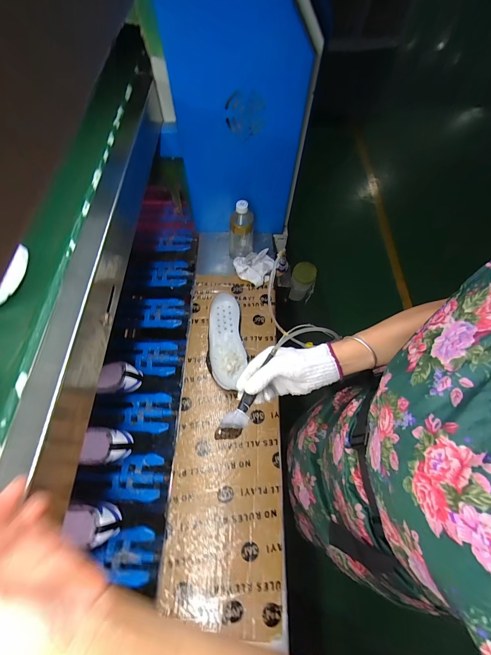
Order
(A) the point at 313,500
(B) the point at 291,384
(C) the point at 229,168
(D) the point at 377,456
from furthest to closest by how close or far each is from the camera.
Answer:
(C) the point at 229,168, (A) the point at 313,500, (B) the point at 291,384, (D) the point at 377,456

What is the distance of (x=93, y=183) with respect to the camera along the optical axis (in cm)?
43.9

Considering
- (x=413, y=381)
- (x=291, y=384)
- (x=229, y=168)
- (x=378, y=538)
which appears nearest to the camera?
(x=413, y=381)

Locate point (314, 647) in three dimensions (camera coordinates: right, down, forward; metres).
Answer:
(0.231, 1.068, 0.943)

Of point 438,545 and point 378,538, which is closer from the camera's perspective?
point 438,545

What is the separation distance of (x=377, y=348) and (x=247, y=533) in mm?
432

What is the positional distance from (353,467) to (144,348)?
579 mm

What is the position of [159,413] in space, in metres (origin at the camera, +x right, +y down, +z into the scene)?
(-0.206, 0.205, 0.676)

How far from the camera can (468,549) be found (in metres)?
0.176

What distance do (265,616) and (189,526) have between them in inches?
7.62

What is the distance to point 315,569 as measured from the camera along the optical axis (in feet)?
3.671

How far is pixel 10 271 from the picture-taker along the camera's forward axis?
0.336m

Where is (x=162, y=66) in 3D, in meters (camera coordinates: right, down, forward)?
(-0.149, -0.469, 0.508)

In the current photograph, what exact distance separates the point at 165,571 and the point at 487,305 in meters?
0.638

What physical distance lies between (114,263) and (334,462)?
721 millimetres

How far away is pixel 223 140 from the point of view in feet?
2.150

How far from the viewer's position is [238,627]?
0.482 m

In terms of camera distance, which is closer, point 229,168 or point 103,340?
point 103,340

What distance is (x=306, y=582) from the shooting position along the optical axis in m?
1.087

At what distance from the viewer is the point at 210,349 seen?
2.270ft

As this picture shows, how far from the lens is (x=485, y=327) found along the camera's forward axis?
222 millimetres

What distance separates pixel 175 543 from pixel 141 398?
1.009 ft

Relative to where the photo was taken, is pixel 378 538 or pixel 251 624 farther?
pixel 251 624
